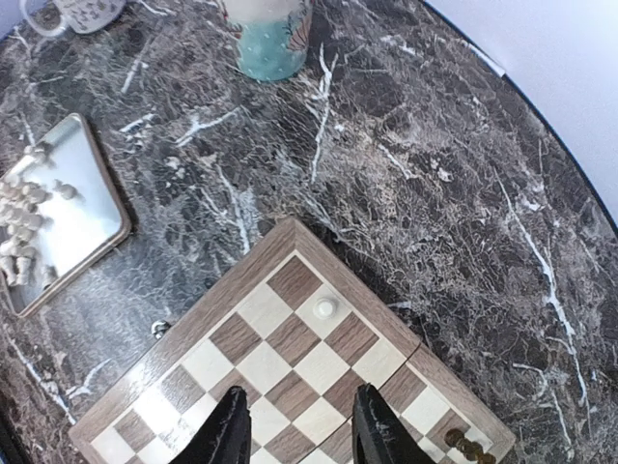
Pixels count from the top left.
<question>How far do you reckon the surface at column 362, row 62 is from the surface at column 146, row 165 (m)?</question>
<answer>around 0.248 m</answer>
<question>Is it the surface at column 522, row 99 or the surface at column 44, row 383 that's closer to the camera?</question>
<answer>the surface at column 44, row 383</answer>
<question>Estimate how far from the lens the surface at column 323, row 347 is. [m]</question>
<answer>around 0.233 m</answer>
<question>what depth is the surface at column 146, row 165 at
[m]</question>
<answer>around 0.293 m</answer>
<question>What's the distance to the surface at column 20, row 297 from the camera position (m)?</question>
<answer>around 0.260 m</answer>
<question>If I'm looking through this camera, how far away is the surface at column 362, row 62 (m)?</question>
<answer>around 0.321 m</answer>
<question>How far from the camera would you say the surface at column 307, row 60 is (m)?</question>
<answer>around 0.321 m</answer>
